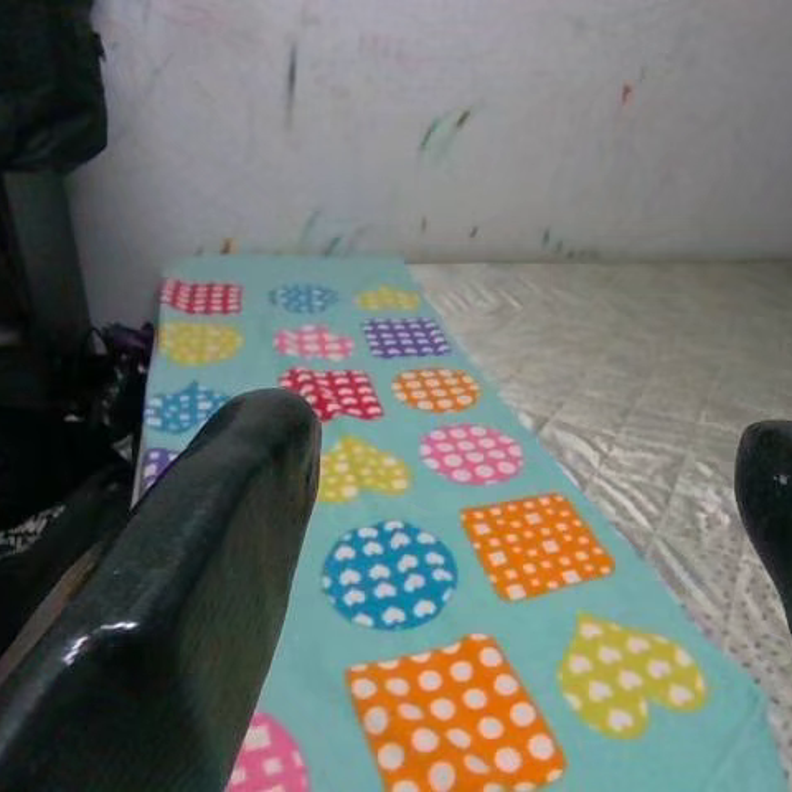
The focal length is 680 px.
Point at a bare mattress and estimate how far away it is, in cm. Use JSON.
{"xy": [639, 367], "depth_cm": 113.6}
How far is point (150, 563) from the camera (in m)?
0.06
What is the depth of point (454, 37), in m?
1.33
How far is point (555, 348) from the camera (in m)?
1.16
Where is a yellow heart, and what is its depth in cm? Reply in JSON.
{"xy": [617, 669], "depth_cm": 58.1}
